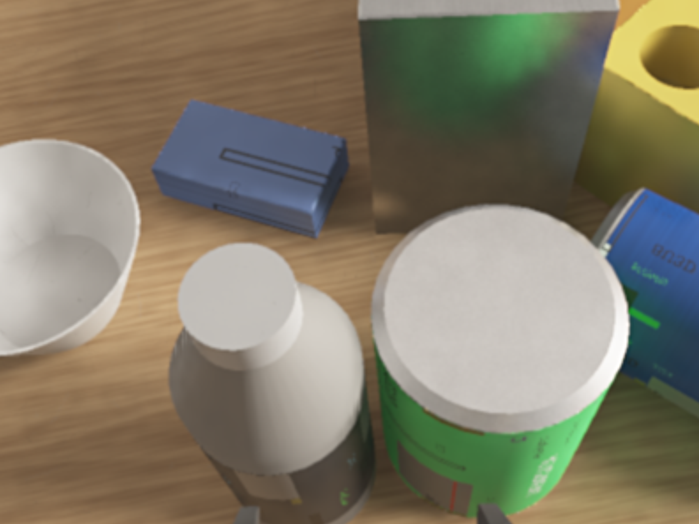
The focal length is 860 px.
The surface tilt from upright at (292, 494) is 0 degrees.
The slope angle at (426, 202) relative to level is 90 degrees.
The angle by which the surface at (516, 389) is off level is 0 degrees.
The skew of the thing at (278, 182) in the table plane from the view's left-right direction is 21 degrees.
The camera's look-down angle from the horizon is 60 degrees.
